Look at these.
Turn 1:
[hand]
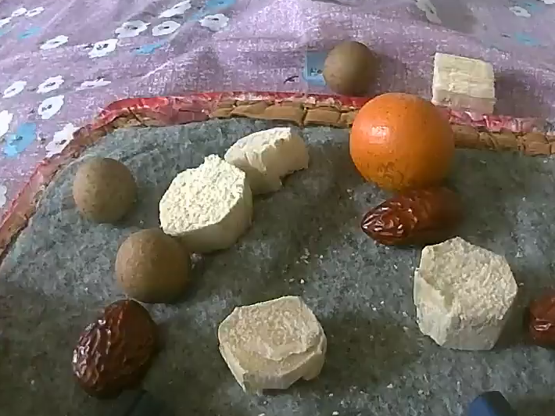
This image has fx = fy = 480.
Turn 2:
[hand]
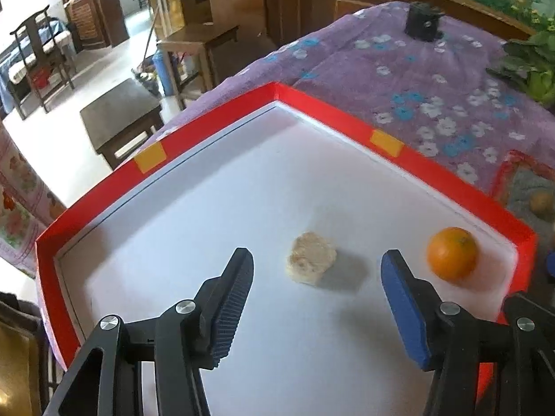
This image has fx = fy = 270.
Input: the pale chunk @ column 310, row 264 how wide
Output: Approximately 0.023 meters.
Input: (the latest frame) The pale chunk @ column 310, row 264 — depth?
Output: Approximately 0.144 meters.
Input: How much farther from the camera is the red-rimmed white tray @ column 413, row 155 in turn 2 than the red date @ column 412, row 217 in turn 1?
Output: 0.046 meters.
